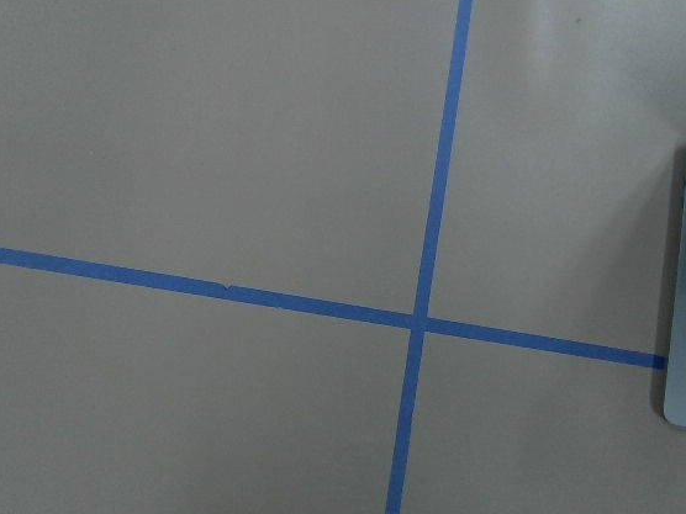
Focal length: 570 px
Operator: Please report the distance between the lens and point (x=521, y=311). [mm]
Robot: 407
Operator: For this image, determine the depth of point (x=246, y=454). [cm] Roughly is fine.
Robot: 37
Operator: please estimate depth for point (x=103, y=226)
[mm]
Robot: 376
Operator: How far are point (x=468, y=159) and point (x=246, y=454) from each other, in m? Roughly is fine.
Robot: 0.25
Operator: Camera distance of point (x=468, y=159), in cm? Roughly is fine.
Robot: 41
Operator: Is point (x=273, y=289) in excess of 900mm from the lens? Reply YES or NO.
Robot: NO.
